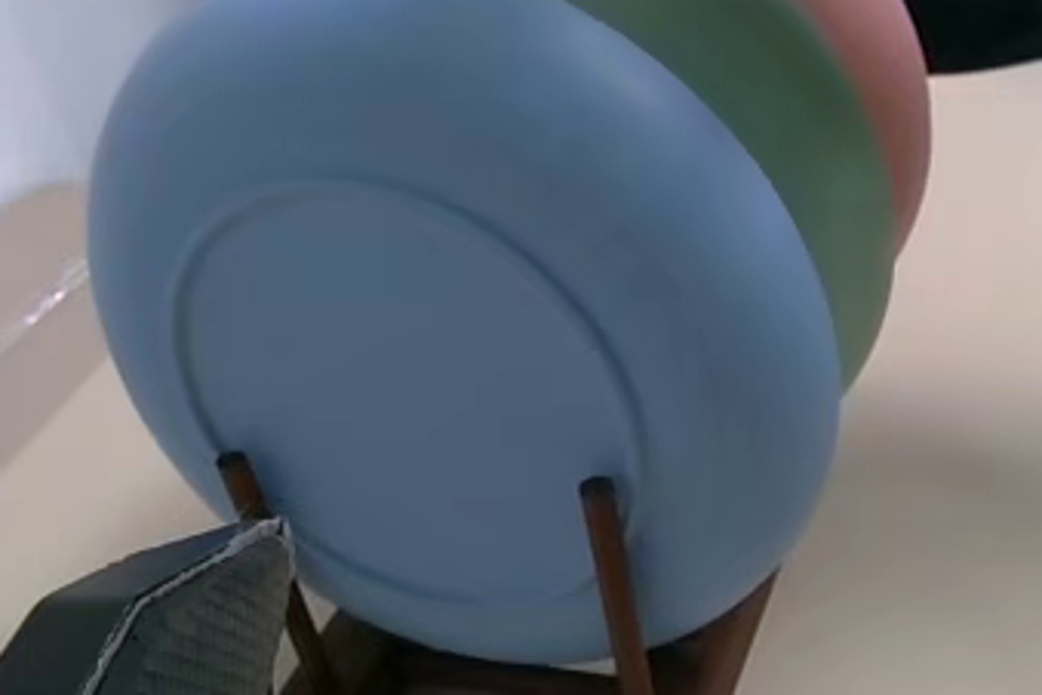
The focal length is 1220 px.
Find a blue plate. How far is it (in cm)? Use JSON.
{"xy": [431, 250], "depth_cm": 24.0}
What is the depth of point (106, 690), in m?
0.07
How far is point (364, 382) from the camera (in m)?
0.27
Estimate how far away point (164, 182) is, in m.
0.25
